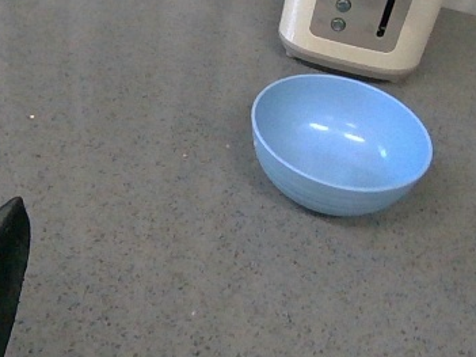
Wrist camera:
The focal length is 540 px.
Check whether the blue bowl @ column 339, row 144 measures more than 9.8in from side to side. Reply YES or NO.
NO

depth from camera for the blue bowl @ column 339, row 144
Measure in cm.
It's 46.5cm away.

